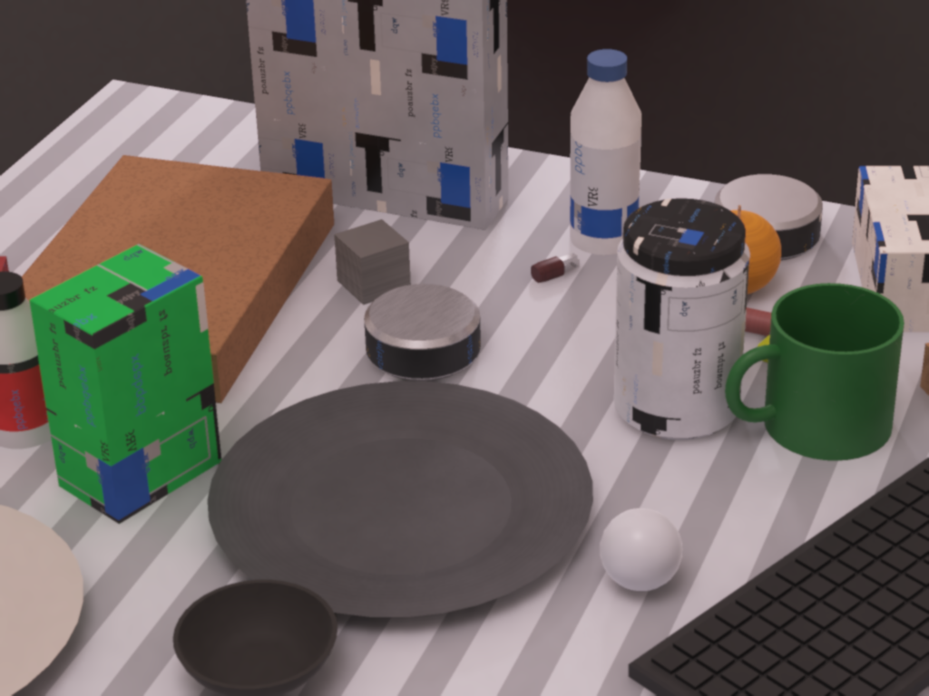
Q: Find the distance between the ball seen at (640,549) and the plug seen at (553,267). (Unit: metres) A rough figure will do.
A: 0.4 m
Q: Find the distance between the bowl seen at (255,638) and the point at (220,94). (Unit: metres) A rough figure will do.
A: 2.1 m
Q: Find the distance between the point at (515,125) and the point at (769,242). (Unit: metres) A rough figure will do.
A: 1.6 m
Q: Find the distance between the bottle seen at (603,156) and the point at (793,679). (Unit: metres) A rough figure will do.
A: 0.5 m
